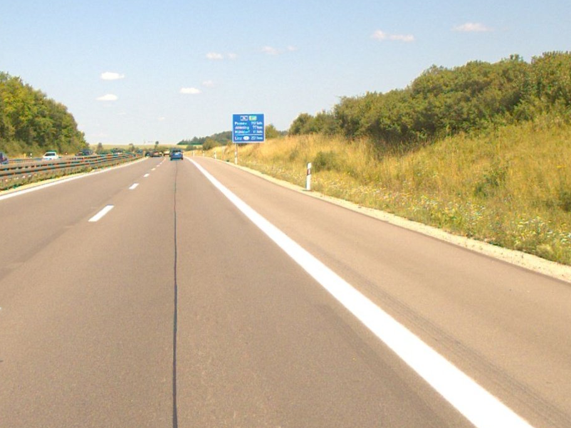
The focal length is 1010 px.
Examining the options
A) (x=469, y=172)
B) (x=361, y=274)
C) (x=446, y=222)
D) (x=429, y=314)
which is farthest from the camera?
(x=469, y=172)

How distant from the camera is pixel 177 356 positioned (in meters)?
7.57

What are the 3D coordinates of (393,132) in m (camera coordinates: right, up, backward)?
(4.66, 3.37, -44.05)

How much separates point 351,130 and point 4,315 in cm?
5737

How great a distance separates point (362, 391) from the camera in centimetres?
658

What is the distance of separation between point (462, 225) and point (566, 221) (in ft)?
6.86

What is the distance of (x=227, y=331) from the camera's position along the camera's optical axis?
853 cm

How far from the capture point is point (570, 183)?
22.7 metres

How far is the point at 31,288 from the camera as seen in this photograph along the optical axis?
11.0 meters

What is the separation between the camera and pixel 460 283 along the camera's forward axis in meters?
12.1

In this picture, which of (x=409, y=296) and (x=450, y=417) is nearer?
(x=450, y=417)

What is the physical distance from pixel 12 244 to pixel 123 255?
239 cm

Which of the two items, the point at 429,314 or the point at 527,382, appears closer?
the point at 527,382

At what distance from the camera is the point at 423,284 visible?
39.1 feet

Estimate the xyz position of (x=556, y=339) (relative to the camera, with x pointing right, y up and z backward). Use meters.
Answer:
(2.22, -0.98, -8.64)

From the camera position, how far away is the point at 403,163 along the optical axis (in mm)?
39273

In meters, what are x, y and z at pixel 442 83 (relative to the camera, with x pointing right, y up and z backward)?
(6.46, 5.15, -42.08)

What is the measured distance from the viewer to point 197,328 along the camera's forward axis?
8.71 meters

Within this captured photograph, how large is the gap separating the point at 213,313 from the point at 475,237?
1109 centimetres

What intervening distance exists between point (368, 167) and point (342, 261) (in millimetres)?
30924

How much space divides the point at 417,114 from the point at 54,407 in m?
35.3

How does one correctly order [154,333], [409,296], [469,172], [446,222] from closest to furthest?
1. [154,333]
2. [409,296]
3. [446,222]
4. [469,172]
